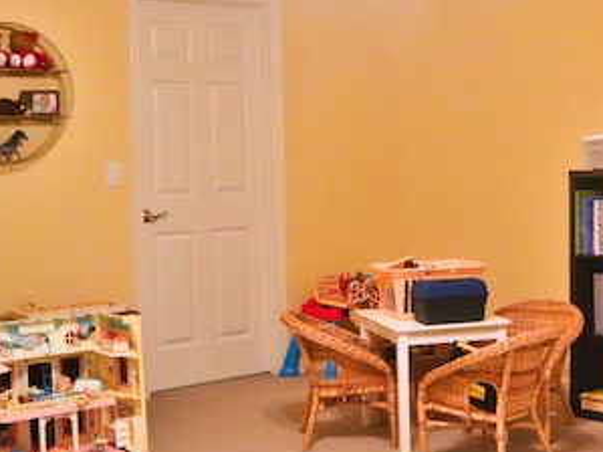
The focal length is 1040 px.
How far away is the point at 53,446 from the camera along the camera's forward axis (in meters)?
4.57

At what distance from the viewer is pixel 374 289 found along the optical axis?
579 centimetres

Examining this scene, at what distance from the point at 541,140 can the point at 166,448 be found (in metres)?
2.50

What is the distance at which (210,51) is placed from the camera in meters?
5.85

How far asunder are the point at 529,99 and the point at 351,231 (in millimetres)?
1424

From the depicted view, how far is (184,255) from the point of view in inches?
230

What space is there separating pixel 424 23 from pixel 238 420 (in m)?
2.57

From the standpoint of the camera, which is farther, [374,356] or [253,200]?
[253,200]

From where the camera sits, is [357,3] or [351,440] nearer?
[351,440]

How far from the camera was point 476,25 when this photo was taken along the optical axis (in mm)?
5796

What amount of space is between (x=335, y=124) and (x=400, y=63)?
1.77 feet

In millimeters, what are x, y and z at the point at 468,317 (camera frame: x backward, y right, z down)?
(-4342, 703, 386)

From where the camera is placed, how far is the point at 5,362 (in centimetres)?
437

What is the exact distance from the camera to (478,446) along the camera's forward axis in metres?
4.43

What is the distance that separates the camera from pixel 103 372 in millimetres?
4830

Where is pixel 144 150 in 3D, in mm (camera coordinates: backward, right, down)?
(-5645, -833, -405)

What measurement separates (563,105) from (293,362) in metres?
2.11

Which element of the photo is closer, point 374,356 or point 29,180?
point 374,356

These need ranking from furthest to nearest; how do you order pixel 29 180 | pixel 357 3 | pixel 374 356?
pixel 357 3 > pixel 29 180 > pixel 374 356

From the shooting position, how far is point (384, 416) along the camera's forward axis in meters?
4.94

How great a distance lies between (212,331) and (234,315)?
17 cm

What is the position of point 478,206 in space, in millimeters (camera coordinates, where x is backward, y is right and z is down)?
(-5849, 1008, -108)

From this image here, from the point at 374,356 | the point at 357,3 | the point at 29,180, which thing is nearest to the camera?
the point at 374,356
